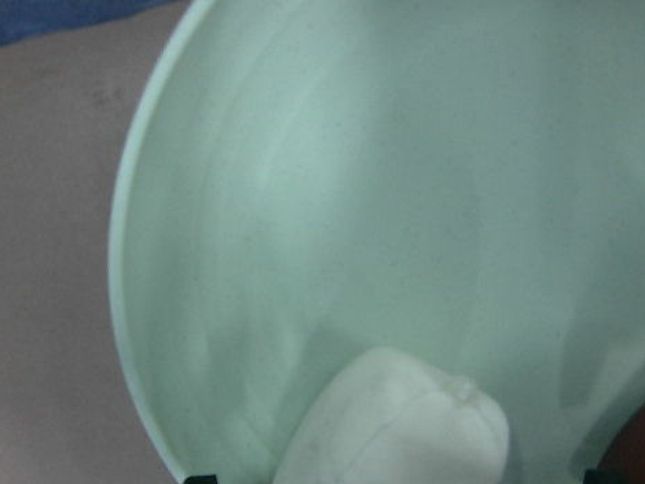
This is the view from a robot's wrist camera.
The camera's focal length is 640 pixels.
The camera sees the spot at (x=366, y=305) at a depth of 17.8 centimeters.
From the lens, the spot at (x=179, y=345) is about 16.1 centimeters away.
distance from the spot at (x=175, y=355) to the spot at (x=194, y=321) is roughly 1.0 centimeters
